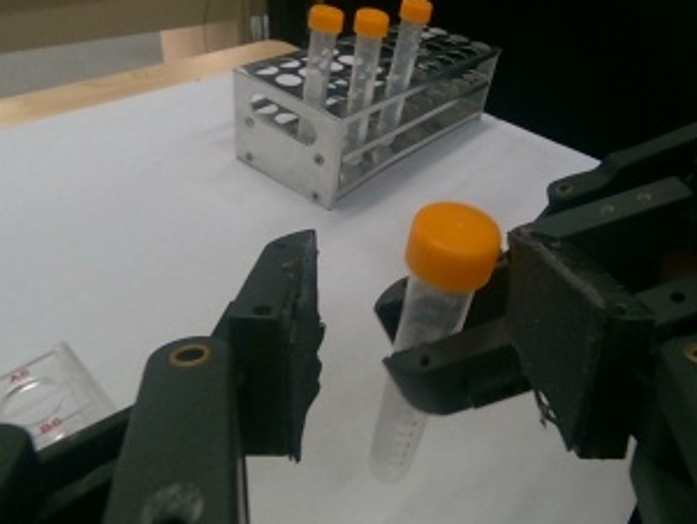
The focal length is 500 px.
how far away is the spot at (114, 35) from the camera in this shot
Measure in mm.
1504 millimeters
how far away is the spot at (480, 450) from the camera in this shot
Measure in mm.
239 millimeters
how far away is the spot at (468, 230) from the camera in this shot
Measure in mm.
118 millimeters
how far away is the spot at (350, 323) from the camera in this shot
Measure in mm.
291 millimeters
how far away is the spot at (487, 351) from the camera in this shot
Measure in mm.
122 millimeters
how far away is the spot at (383, 488) from the camera in this shot
Measure in mm.
220 millimeters
Find the real distance, not the image one, between the spot at (350, 323) and the spot at (17, 351). Measure in mm.
172 millimeters
How much distance separates the camera from the spot at (17, 351) in mm?
256 millimeters
